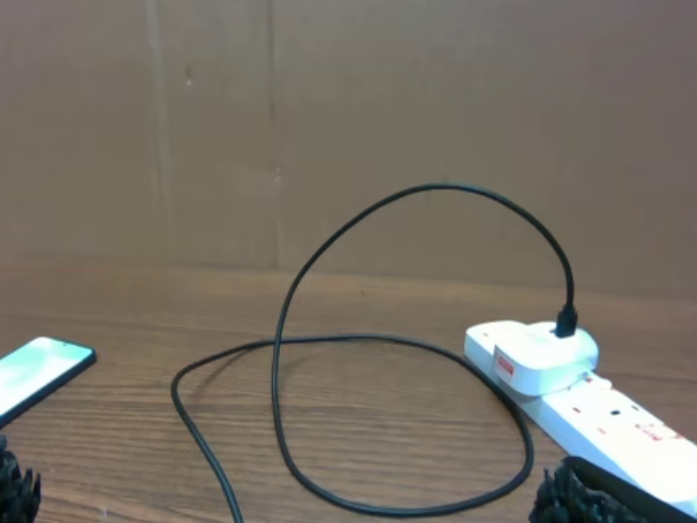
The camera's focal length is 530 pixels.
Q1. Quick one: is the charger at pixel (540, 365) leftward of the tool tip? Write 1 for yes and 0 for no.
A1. 0

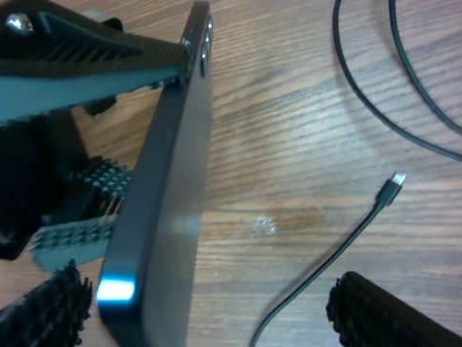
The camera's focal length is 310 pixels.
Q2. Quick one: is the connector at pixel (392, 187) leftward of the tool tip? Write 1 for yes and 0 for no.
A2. 0

